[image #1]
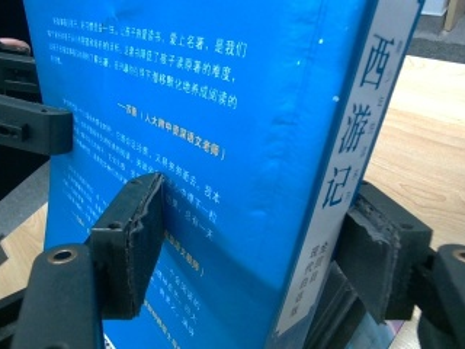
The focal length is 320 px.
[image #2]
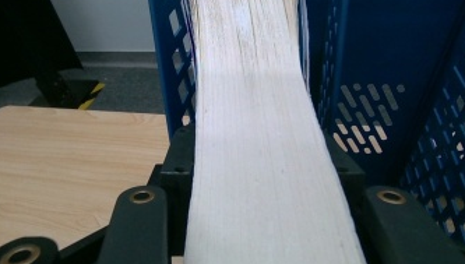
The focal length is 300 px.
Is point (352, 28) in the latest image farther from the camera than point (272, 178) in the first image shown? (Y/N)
Y.
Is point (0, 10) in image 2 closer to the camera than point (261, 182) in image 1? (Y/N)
N.
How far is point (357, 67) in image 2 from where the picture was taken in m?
About 0.236 meters.
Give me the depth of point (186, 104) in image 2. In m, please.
About 0.184 meters.
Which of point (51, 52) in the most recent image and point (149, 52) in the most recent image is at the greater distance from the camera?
Point (149, 52) in the most recent image.
